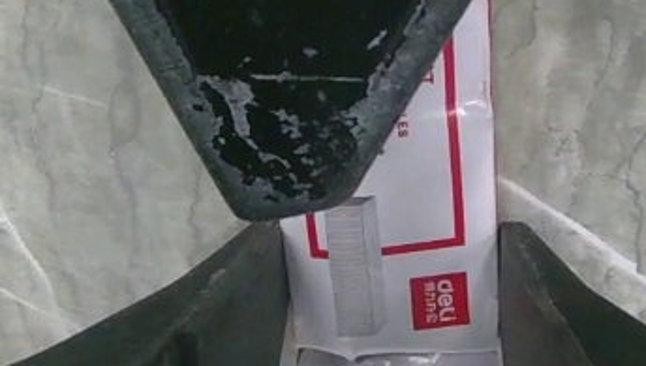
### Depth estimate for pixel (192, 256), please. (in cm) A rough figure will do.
16 centimeters

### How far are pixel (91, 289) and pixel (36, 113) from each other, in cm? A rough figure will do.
4 centimeters

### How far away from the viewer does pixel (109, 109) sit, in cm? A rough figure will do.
15 centimeters

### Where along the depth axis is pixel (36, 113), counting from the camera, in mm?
155 millimeters

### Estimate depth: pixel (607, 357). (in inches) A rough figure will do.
3 inches

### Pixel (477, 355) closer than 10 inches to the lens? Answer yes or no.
Yes

